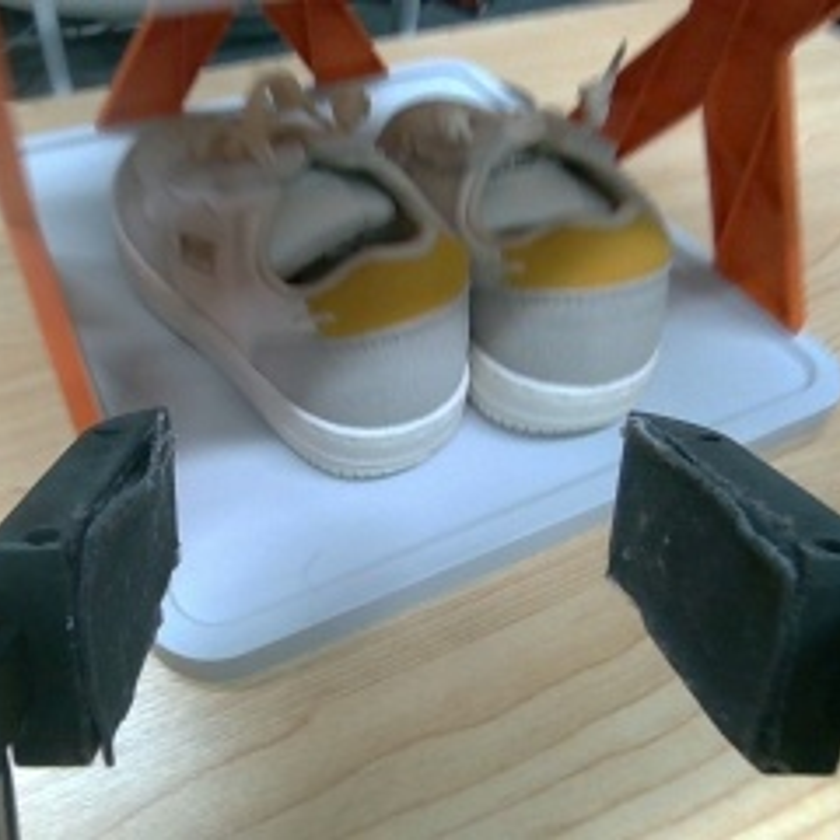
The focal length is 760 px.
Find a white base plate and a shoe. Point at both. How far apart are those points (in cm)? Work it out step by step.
White base plate: at (320, 551), depth ≈ 20.9 cm
Shoe: at (292, 253), depth ≈ 20.3 cm
Difference across the image ≈ 8.1 cm
Depth difference = 20.9 − 20.3 = 0.6 cm
Total distance = √(difference across the image² + depth difference²) = √(8.1² + 0.6²) = 8.1 cm
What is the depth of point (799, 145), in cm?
37.1
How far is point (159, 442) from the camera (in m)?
0.09
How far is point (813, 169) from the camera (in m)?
0.36
